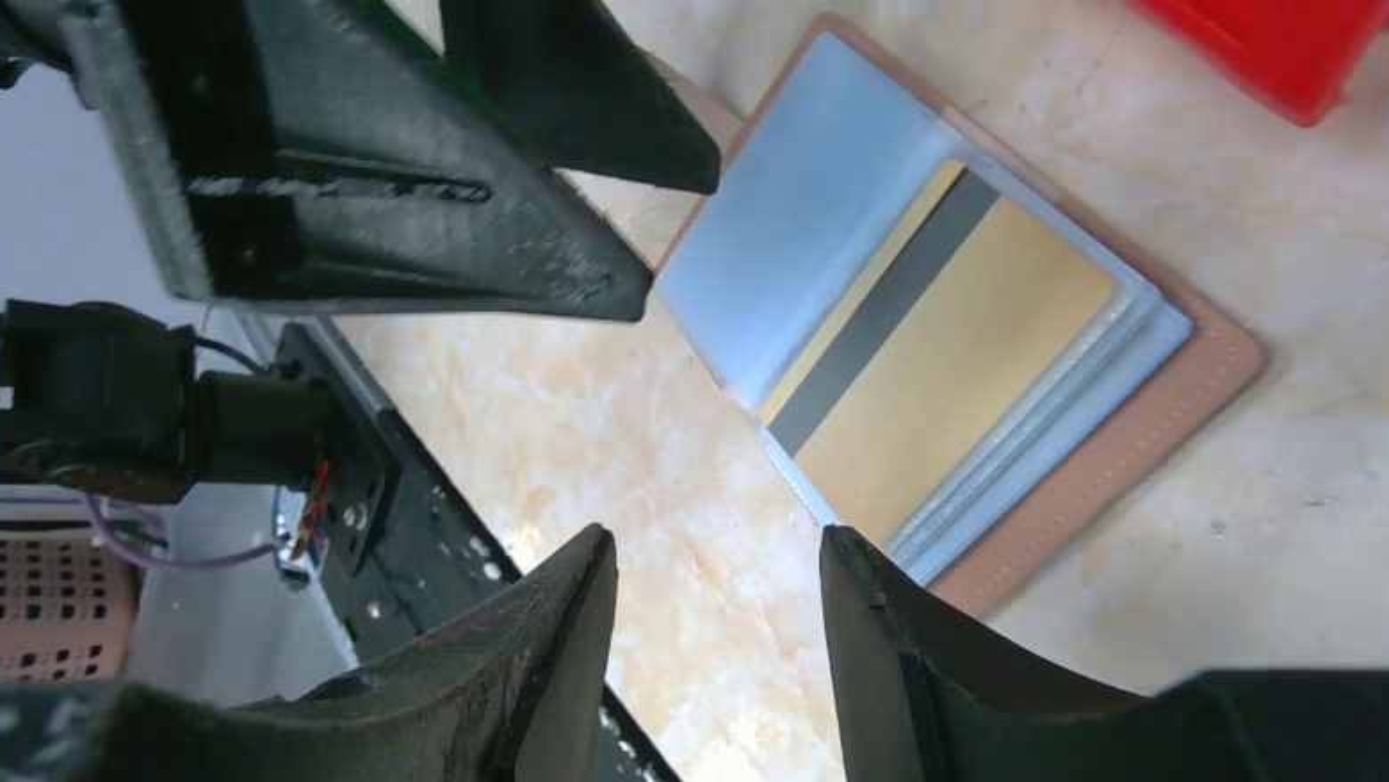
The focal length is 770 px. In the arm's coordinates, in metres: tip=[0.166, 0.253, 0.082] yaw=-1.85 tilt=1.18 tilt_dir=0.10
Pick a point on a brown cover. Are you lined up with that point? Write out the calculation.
Brown cover: pixel (1204, 374)
Spot straight below the gripper: (909, 545)
Error right in the picture ≈ 0.073 m
Error up in the picture ≈ 0.033 m
Picture right, in the arm's axes = (cos(yaw), sin(yaw)) = (cos(-1.85), sin(-1.85)) = (-0.276, -0.961)
Picture up, in the arm's axes = (-sin(yaw), cos(yaw)) = (0.961, -0.276)
Move = error right × picture right + error up × picture up = 0.073 × (-0.276, -0.961) + 0.033 × (0.961, -0.276) = (0.012, -0.079) m
Goal = tip + move = (0.166, 0.253) + (0.012, -0.079) = (0.178, 0.174) m
Distance to move = √(0.012² + (-0.079)²) = 0.080 m
Lined up (within 0.02 m)? 0.080 ≥ 0.02, so no
